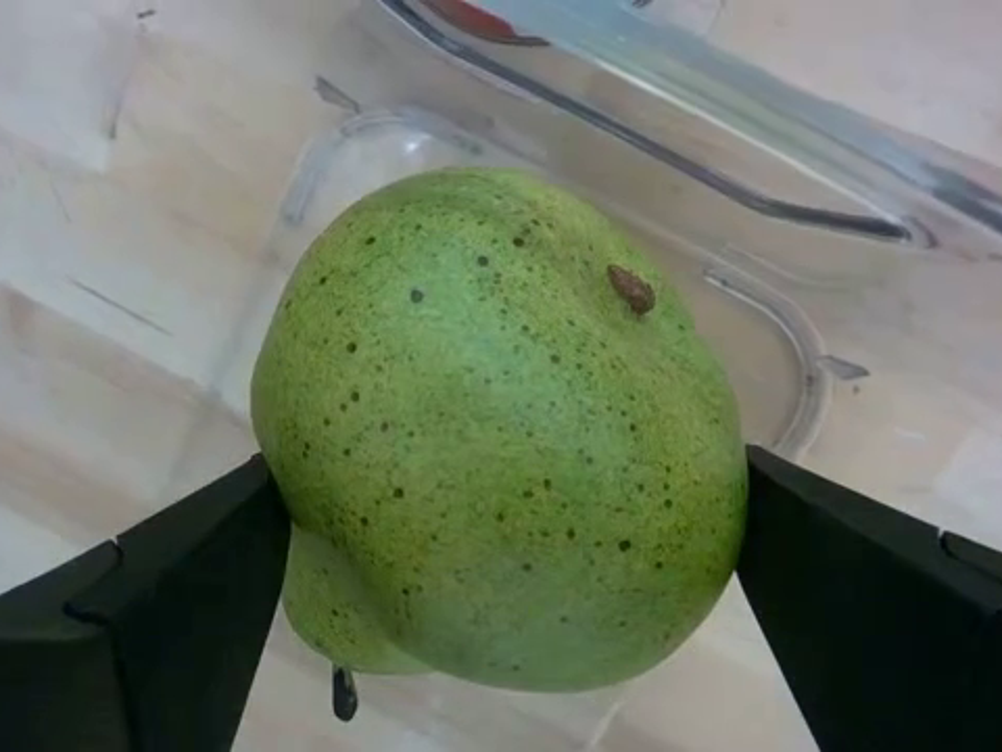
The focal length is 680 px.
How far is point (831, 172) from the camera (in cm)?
15.3
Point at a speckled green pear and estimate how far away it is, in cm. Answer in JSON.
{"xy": [493, 481], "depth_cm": 7.7}
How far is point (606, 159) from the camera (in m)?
0.164
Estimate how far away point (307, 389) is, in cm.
8.6
